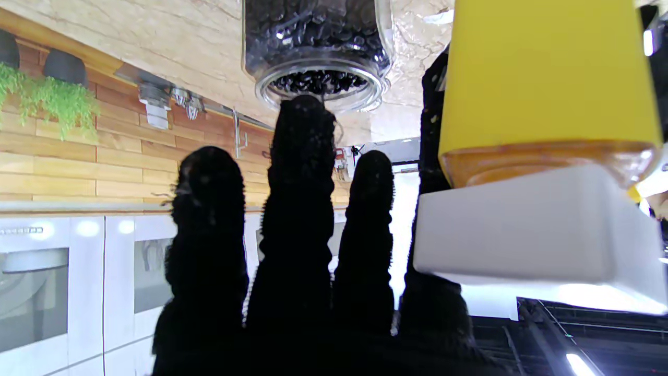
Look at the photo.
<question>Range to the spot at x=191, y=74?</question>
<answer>around 45.9 centimetres</answer>
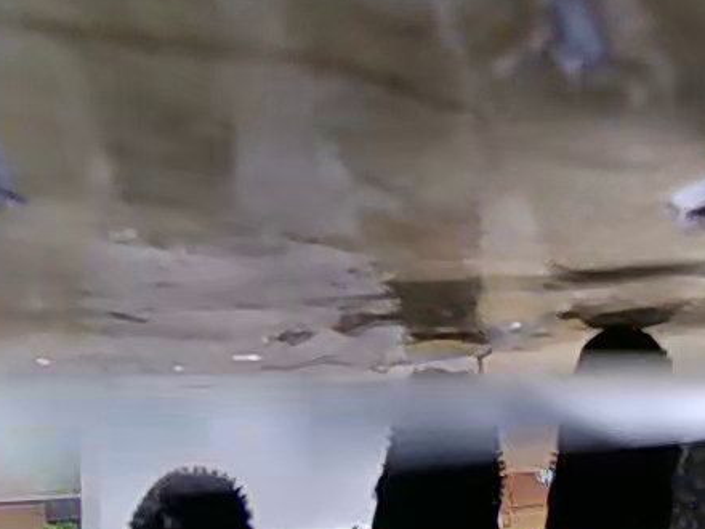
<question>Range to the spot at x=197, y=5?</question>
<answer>around 5.3 centimetres</answer>
